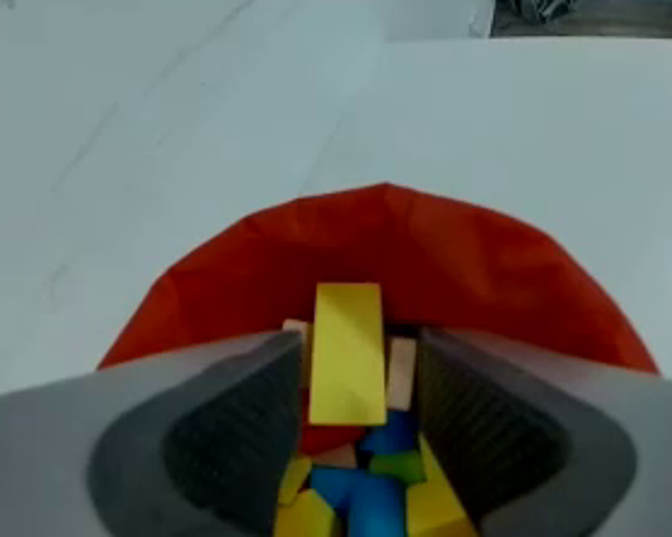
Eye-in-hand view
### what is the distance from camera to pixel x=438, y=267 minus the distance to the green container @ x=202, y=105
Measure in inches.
no green container in this image

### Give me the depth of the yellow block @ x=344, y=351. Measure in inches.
5

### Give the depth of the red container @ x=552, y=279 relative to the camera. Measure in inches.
4

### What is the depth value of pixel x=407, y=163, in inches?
15

